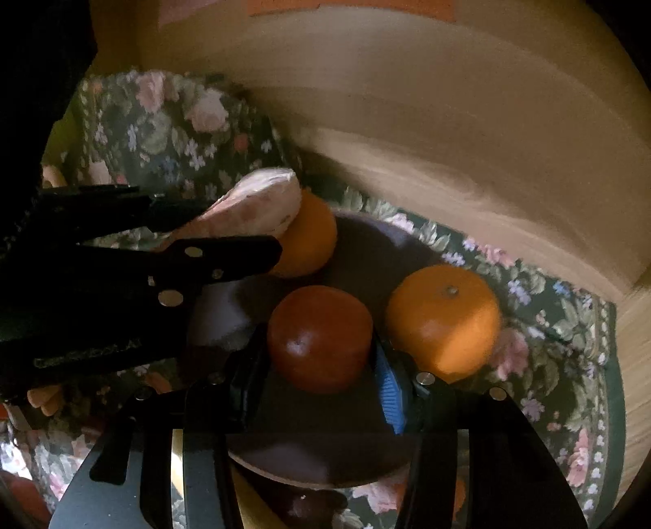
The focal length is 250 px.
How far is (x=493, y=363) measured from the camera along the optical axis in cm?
14.0

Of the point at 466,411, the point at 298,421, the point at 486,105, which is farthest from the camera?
the point at 486,105

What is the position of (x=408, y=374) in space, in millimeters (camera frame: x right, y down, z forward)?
(31, 36, 78)

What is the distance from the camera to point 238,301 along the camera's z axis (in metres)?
0.166

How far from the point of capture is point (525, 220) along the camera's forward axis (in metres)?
0.182

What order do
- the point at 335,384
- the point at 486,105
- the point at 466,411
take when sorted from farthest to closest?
the point at 486,105, the point at 335,384, the point at 466,411

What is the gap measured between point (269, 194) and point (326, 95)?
0.157 m

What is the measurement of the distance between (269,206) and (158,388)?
13.8cm

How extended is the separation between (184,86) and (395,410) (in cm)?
27.5

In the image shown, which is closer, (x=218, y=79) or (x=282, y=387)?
(x=282, y=387)

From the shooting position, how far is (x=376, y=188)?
9.78 inches

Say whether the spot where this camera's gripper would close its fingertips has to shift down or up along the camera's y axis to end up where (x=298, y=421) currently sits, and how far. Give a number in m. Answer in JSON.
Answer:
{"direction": "down", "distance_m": 0.045}

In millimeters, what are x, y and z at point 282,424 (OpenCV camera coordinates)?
(-19, 82, 115)

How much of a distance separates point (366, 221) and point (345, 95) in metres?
0.125

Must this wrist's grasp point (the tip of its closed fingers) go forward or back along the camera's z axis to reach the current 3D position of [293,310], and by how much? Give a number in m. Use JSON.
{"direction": "back", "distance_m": 0.025}

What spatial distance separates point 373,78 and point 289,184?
0.475 ft

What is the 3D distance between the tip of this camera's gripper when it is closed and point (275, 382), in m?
0.037

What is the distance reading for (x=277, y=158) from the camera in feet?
0.755

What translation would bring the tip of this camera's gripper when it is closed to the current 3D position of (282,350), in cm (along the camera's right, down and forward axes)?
(-1.6, -0.4, -3.3)

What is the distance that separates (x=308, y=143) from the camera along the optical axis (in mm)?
253

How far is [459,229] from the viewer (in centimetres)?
22.4

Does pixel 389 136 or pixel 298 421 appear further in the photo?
pixel 389 136

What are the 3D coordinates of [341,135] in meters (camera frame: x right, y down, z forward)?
(0.023, -0.136, 0.229)

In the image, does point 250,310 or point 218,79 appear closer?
point 250,310

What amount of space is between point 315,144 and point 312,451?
0.271 meters

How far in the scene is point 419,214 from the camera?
0.779 ft

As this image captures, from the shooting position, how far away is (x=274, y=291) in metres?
0.173
